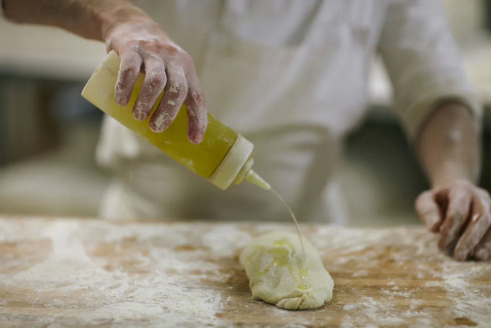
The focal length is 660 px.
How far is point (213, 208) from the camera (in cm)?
104.4
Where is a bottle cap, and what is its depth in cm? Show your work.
Position in the image: (232, 163)
Endpoints: (217, 186), (247, 140)
Size in pixels = sqrt((247 - 217)**2 + (186 - 140)**2) = 55 px
Actual size ~ 6.3 cm
Depth = focal length * actual size / size in pixels = 660 * 6.3 / 55 = 75.6 cm
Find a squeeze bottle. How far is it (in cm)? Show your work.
Position in the image: (175, 142)
Endpoints: (89, 79), (269, 187)
Size in pixels = sqrt((269 - 89)**2 + (187 - 79)**2) = 210 px
Actual size ~ 23.8 cm
Depth = focal length * actual size / size in pixels = 660 * 23.8 / 210 = 74.8 cm
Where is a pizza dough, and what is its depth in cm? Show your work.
Position in the image: (285, 272)
Endpoints: (245, 248), (330, 299)
Size in pixels = sqrt((330 - 245)**2 + (299 - 248)**2) = 99 px
Actual size ~ 11.7 cm
Depth = focal length * actual size / size in pixels = 660 * 11.7 / 99 = 78.0 cm
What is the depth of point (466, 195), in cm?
89.0
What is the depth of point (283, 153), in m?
1.01
